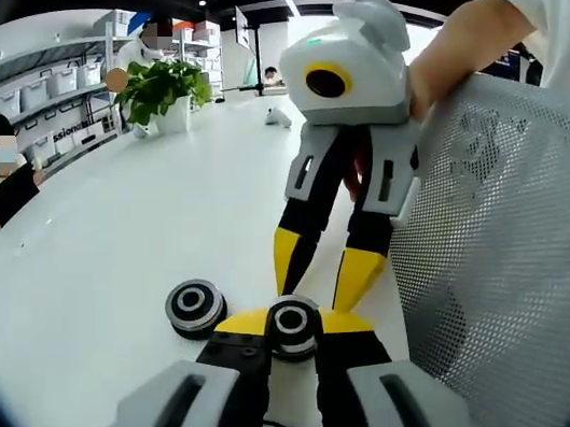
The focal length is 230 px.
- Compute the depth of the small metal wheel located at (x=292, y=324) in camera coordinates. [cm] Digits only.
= 12.2
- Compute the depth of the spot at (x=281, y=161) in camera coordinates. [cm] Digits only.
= 38.4
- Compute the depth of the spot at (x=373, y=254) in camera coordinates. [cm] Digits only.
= 11.7
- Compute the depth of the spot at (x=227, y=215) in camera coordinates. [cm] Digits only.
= 25.5
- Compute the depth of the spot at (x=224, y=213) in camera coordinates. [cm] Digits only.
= 25.9
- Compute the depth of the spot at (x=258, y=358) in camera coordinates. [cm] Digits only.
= 6.8
